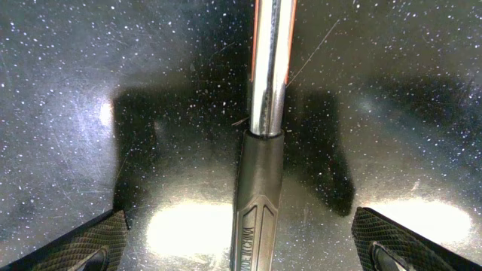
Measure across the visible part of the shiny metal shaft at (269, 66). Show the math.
Actual span ≈ 1.0 cm
Opposite edges: (252, 65), (287, 69)
Span in the image = √((287 - 252)² + (69 - 65)²) = 35 px
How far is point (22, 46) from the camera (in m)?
0.071
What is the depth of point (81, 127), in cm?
8.1
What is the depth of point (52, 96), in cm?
7.7
